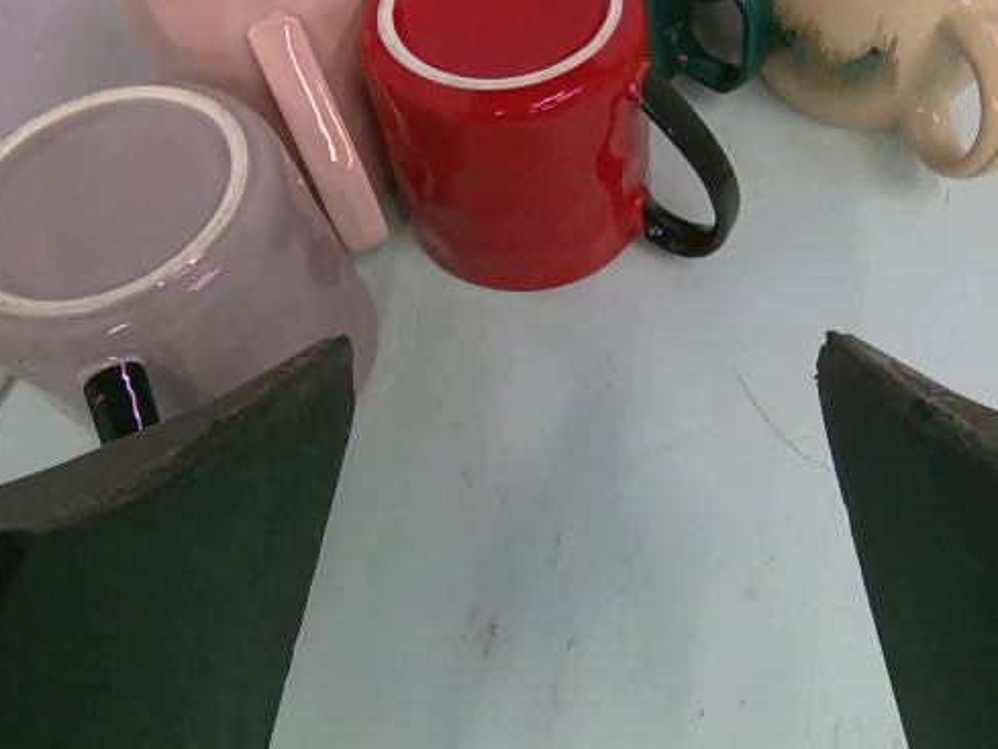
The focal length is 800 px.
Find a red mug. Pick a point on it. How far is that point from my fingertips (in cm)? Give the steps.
Where the fingertips would meet: at (586, 360), depth: about 14.9 cm
Red mug: at (519, 90), depth: about 20.5 cm
Forward = object depth - fingertip depth = 20.5 - 14.9 = 5.6 cm
Right of the fingertips: about -1.8 cm
Down from the fingertips: about -6.3 cm
Straight-line distance = sqrt(forward^2 + right^2 + down^2) = sqrt(5.6^2 + (-1.8)^2 + (-6.3)^2) = 8.6 cm
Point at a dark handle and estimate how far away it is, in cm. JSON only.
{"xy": [121, 396], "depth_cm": 17.1}
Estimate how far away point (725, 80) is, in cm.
29.8
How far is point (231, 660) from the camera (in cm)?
10.2
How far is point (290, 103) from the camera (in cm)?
22.9
